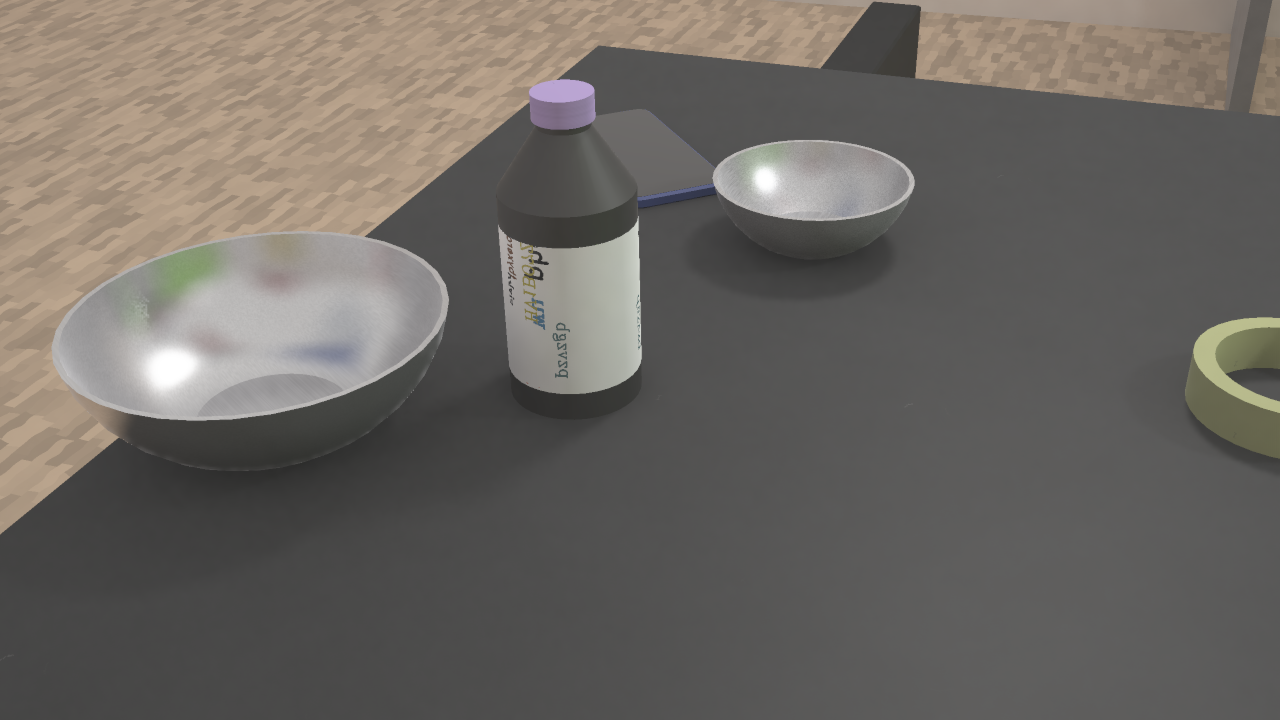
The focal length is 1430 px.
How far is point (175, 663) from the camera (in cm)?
56.2
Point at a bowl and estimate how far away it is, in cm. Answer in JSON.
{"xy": [254, 347], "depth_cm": 75.3}
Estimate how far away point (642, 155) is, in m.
0.97
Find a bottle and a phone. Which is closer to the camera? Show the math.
Bottle: at (570, 262), depth ~ 66.3 cm
Phone: at (656, 158), depth ~ 96.8 cm
Compare the depths: 66.3 < 96.8
Closer to the camera: bottle
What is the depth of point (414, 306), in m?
0.73
